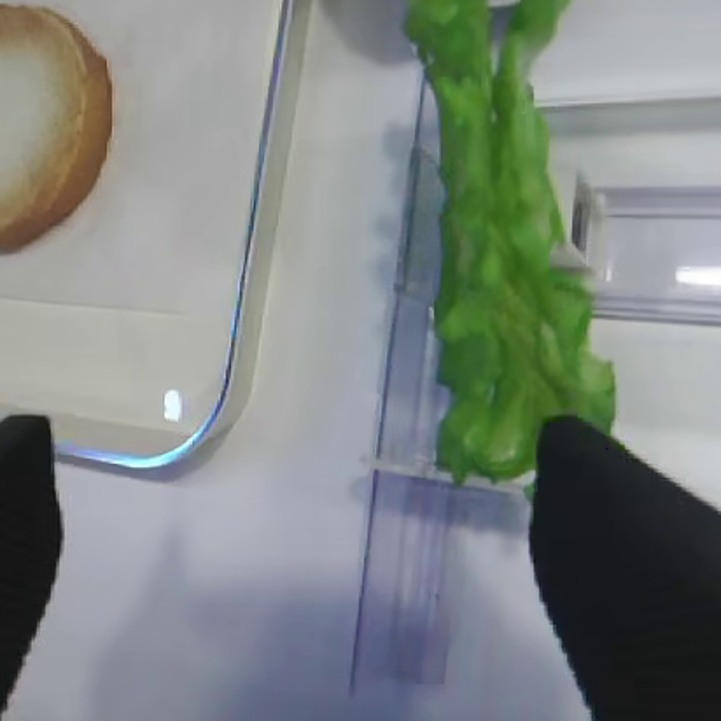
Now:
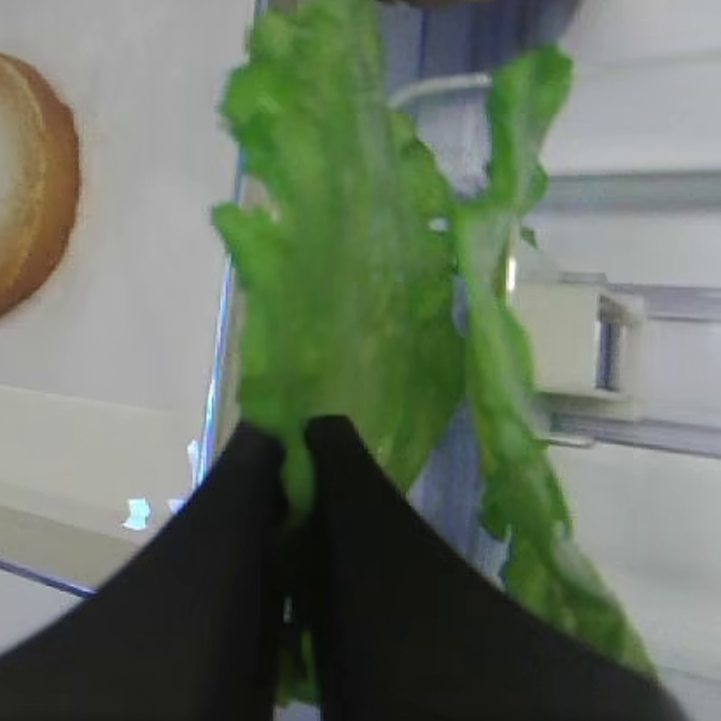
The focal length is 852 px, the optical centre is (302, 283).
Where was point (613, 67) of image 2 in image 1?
[584, 22]
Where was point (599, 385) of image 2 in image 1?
[575, 246]
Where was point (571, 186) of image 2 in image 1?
[548, 116]
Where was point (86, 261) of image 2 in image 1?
[117, 190]
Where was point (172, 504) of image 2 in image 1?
[195, 393]
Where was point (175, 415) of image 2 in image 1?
[199, 318]
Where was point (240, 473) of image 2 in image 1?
on the gripper
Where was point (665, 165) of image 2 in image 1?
[624, 98]
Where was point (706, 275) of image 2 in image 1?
[655, 182]
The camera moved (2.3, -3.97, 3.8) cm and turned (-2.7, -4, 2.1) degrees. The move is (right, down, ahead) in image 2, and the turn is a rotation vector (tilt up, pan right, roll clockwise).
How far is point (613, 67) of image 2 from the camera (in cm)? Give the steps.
Match in image 1: (584, 22)
Lens distortion: small
With the camera's turn undone = (584, 22) rotated by (2.7, 4, -2.1) degrees = (646, -42)
Parallax in y = -42 - 67 = -109 px
Pixels from centre = -42 - 283 = -325 px
Depth = (focal length · move down - pixels from centre · move ahead) / parallax = (852 · (-3.97) - (-325) · 3.8) / (-109) = (-3382.44 - (-1235)) / (-109) = -2147.44 / (-109) = 19.7 cm
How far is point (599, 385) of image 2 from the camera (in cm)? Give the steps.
Match in image 1: (575, 246)
Lens distortion: small
With the camera's turn undone = (575, 246) rotated by (2.7, 4, -2.1) degrees = (641, 193)
Parallax in y = 193 - 385 = -192 px
Pixels from centre = 193 - 283 = -90 px
Depth = (focal length · move down - pixels from centre · move ahead) / parallax = (852 · (-3.97) - (-90) · 3.8) / (-192) = (-3382.44 - (-342)) / (-192) = -3040.44 / (-192) = 15.8 cm
